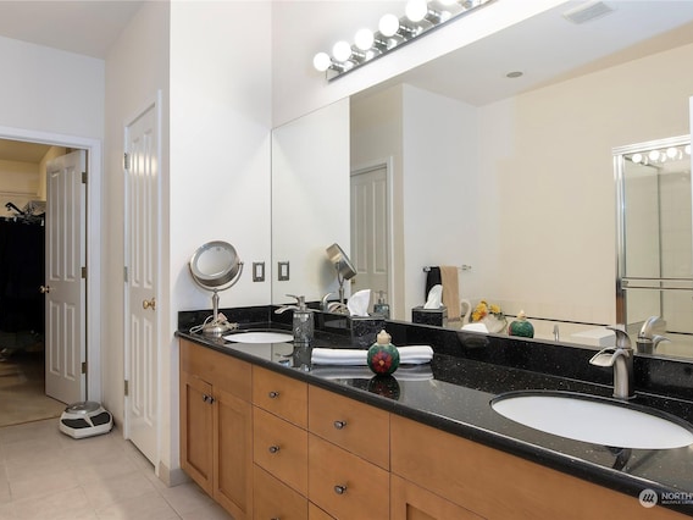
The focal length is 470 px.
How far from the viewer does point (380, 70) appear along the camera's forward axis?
6.88 ft

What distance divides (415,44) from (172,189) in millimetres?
1380

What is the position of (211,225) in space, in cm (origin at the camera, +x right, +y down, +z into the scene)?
(-74, -19, 254)

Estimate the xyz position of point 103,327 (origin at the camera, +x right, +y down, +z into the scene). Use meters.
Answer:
(-1.87, 0.52, 3.55)

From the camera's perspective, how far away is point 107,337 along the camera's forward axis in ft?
11.5

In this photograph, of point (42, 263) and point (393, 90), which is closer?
point (393, 90)

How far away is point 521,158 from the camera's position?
1541mm

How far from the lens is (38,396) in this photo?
156 inches

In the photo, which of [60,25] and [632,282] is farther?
[60,25]

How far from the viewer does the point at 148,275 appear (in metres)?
2.67

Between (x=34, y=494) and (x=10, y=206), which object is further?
(x=10, y=206)

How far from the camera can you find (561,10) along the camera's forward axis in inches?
56.0

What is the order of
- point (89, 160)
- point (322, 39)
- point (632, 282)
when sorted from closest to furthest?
point (632, 282) → point (322, 39) → point (89, 160)

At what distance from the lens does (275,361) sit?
5.49 ft

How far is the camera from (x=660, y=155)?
3.95ft

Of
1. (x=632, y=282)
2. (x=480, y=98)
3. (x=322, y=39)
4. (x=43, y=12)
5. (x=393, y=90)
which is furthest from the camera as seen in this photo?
(x=43, y=12)

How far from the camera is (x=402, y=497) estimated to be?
44.6 inches

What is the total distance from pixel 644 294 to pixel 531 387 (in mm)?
383

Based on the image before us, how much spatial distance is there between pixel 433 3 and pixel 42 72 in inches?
119

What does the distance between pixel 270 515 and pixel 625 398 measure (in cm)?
123

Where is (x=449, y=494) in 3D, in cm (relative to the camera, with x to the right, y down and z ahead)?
(22, 51, 102)

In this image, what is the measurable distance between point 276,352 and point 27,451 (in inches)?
82.8

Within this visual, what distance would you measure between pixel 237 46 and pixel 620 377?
2489mm
